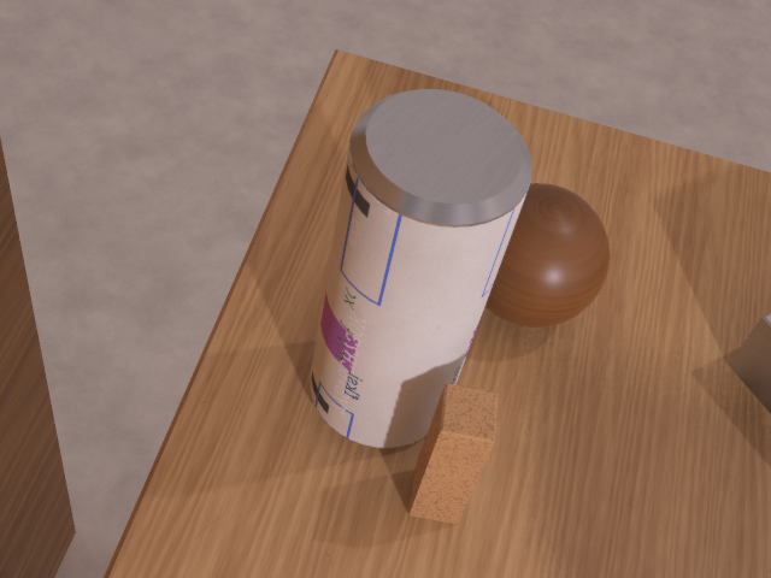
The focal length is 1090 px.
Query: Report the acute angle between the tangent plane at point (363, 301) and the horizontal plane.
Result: 90 deg.
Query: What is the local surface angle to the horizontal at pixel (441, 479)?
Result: 90 deg.
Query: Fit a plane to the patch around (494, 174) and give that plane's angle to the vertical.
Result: 90 deg.
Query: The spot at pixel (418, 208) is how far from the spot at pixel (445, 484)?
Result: 4.4 inches.
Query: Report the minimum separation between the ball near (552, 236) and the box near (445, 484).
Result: 2.4 inches.
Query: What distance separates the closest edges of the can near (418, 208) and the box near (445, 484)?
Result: 0.3 inches.
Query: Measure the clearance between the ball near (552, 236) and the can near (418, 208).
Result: 0.9 inches.
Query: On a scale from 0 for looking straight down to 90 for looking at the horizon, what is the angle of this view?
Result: 38 deg.
